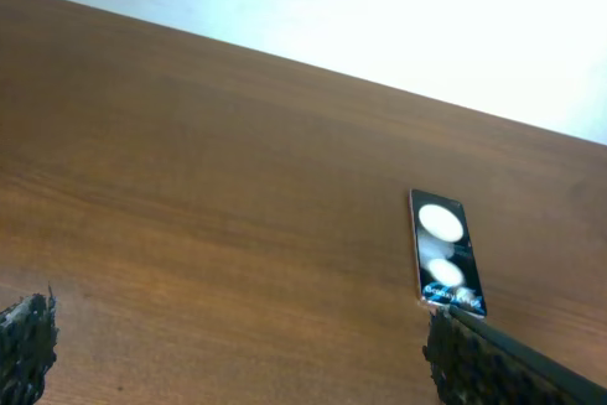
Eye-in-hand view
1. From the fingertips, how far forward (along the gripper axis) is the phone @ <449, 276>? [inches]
10.8 in.
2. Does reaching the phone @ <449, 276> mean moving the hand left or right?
Right.
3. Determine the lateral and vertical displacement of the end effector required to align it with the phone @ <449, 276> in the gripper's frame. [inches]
8.5 in to the right and 8.3 in down.
